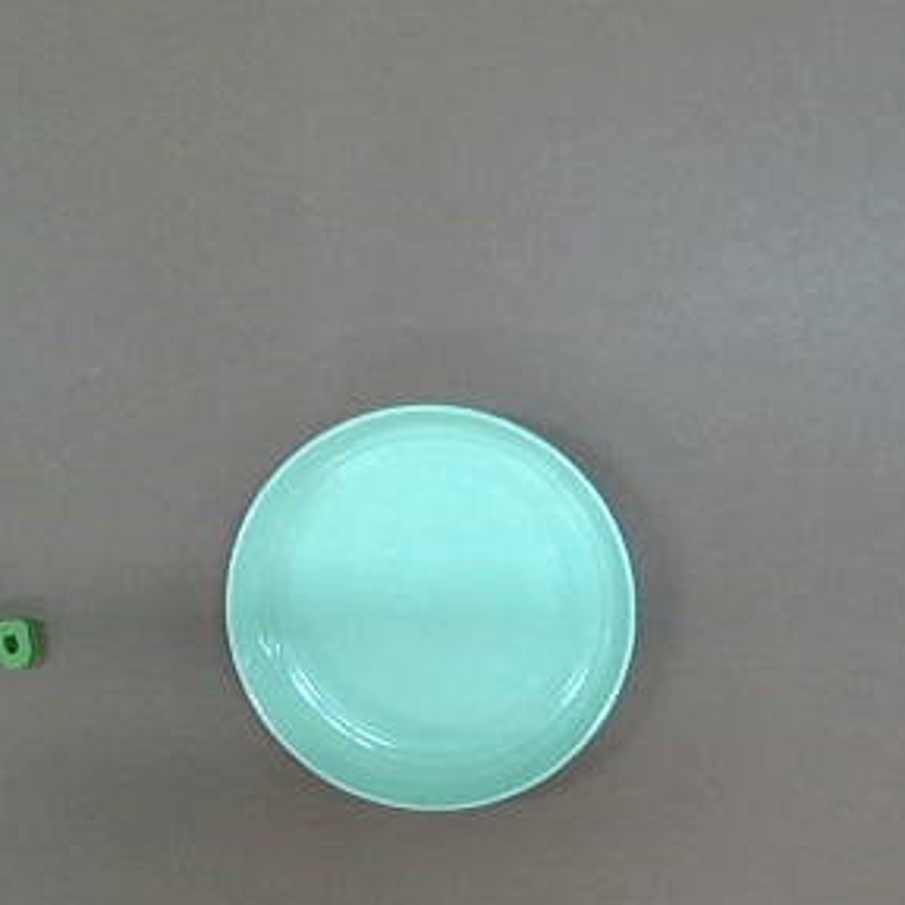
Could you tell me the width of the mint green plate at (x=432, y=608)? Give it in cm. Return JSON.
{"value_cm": 19.6}
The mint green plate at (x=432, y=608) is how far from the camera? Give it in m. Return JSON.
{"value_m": 0.609}
